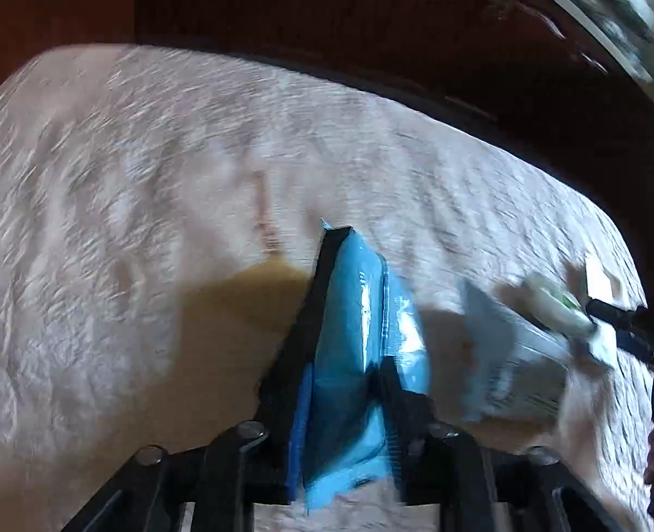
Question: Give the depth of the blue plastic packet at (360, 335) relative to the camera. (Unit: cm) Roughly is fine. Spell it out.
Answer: eleven centimetres

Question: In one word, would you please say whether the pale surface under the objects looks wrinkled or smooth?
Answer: Wrinkled

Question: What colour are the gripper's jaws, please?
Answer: The gripper's jaws are black.

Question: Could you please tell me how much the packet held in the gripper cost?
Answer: I'm sorry, but the photo can't tell me what the packet cost.

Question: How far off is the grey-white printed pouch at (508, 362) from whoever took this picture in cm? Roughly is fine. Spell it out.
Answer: sixteen centimetres

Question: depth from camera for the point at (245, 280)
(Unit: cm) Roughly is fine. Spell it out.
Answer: eighteen centimetres

